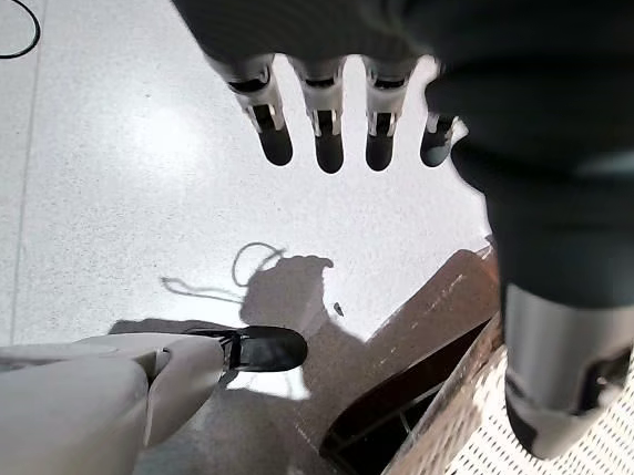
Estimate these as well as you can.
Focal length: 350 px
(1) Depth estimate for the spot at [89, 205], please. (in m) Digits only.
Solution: 0.561
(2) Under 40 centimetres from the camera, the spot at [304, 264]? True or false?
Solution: false
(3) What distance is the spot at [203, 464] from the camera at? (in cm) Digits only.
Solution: 49.0
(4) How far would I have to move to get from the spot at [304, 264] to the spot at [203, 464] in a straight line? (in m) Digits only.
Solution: 0.328
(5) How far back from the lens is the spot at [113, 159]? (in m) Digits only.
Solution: 0.585
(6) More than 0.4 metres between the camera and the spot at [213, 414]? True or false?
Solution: true
